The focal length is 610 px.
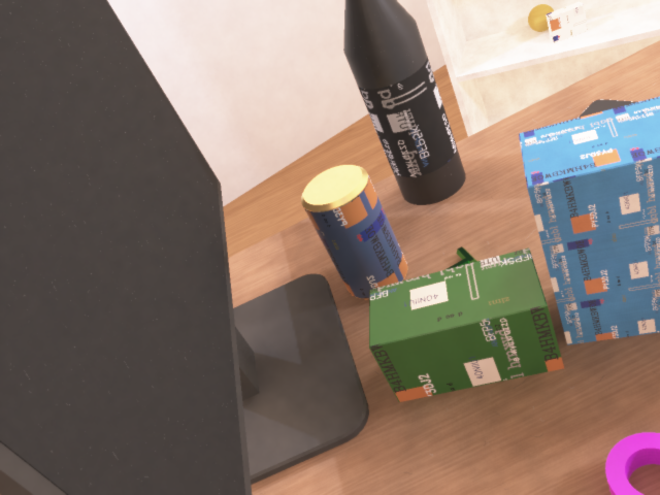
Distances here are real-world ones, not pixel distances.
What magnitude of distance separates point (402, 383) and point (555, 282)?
14.0 cm

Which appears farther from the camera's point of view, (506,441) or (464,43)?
(464,43)

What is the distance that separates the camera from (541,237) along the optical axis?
409 mm

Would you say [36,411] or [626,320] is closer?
[36,411]

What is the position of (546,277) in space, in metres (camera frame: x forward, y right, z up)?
(0.535, 0.189, -0.027)

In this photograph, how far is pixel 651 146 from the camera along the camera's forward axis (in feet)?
1.204

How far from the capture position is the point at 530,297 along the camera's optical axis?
431 millimetres

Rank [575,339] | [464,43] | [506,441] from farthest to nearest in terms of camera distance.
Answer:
[464,43] → [575,339] → [506,441]

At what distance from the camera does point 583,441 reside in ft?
1.355

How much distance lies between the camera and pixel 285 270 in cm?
69.8

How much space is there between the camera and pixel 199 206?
60.9cm

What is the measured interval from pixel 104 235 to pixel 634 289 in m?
0.354

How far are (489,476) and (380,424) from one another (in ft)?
0.324

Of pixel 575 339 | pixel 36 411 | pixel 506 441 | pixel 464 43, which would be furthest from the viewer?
pixel 464 43

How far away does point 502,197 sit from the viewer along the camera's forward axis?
64.1cm

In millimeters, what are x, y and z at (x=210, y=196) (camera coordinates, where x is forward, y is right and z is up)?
(679, -132, 57)

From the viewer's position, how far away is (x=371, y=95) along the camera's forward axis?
61.2 cm

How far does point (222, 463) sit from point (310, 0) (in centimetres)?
260.0

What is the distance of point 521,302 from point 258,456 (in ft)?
0.802

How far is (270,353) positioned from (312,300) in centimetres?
7.1

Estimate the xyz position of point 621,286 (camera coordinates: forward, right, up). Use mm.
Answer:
(427, 204, -27)

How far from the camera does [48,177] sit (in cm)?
32.5
